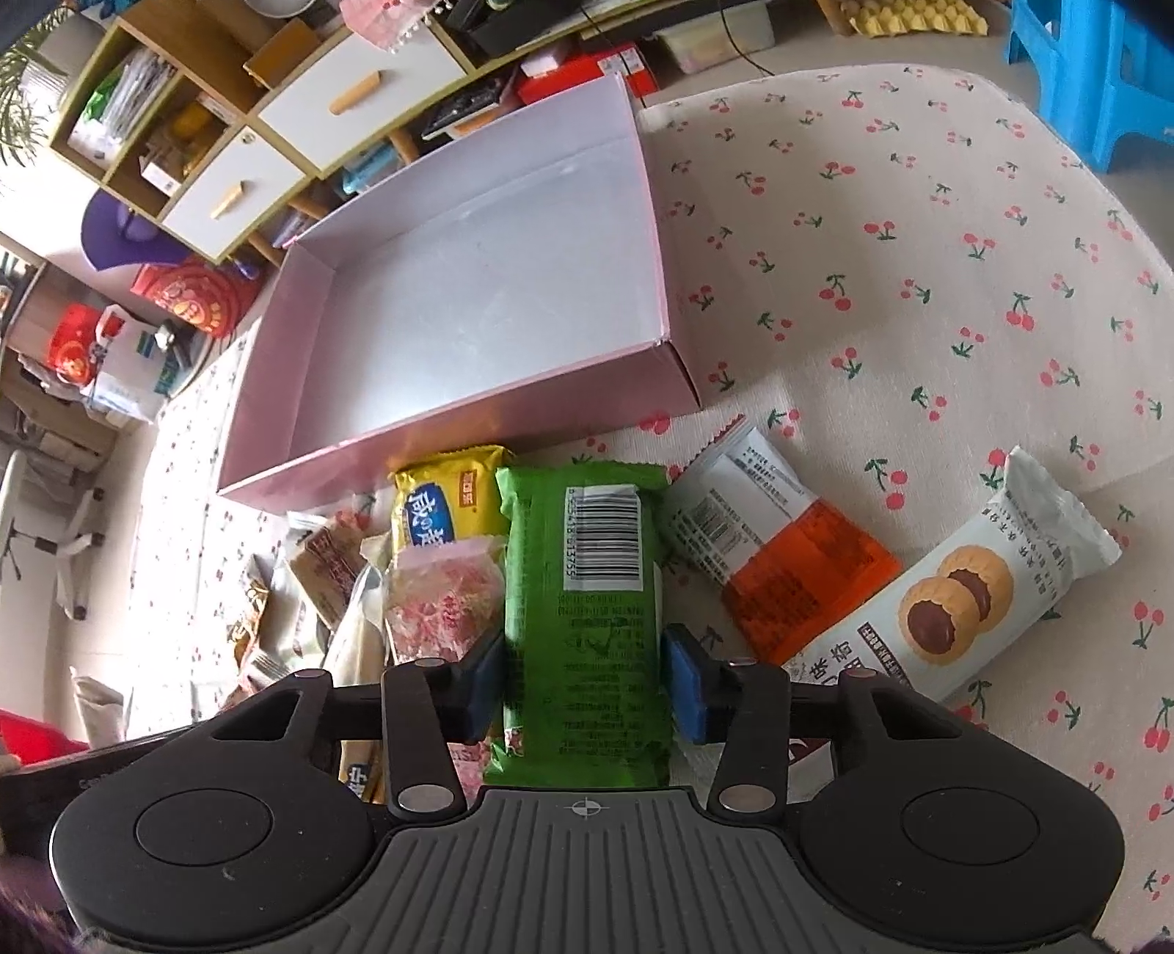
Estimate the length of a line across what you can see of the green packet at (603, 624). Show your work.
True size ≈ 4.1 cm
Edges: (505, 621), (659, 627)
Size in pixels = √((659 - 505)² + (627 - 621)²) = 154 px
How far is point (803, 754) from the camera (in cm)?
11.8
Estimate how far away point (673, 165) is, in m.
0.240
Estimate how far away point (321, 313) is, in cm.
32.9
